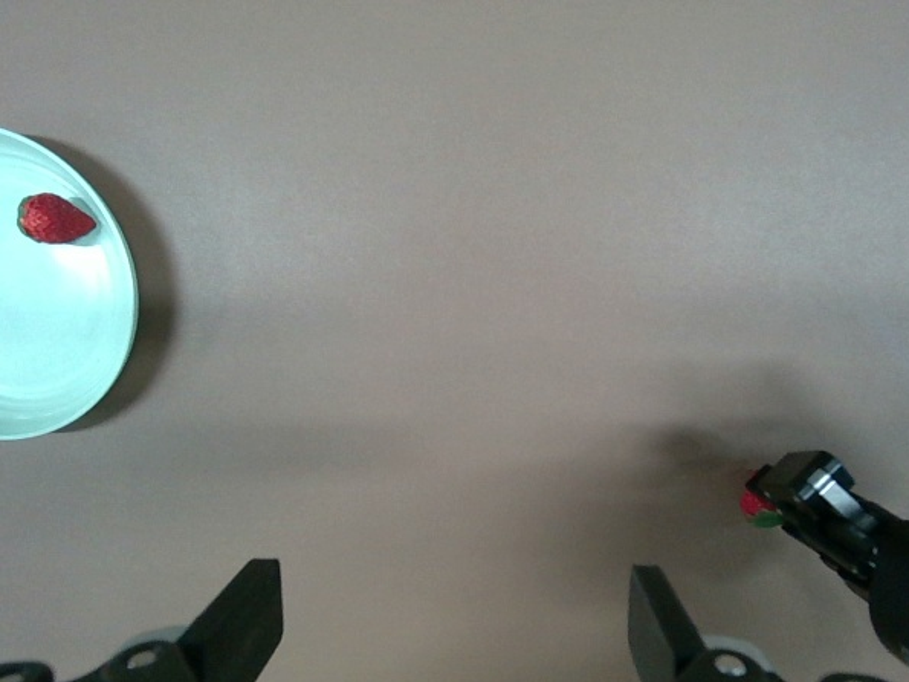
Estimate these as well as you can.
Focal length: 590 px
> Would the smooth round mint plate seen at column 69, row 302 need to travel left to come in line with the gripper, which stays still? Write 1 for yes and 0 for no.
0
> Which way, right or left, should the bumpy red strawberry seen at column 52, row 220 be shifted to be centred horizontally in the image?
right
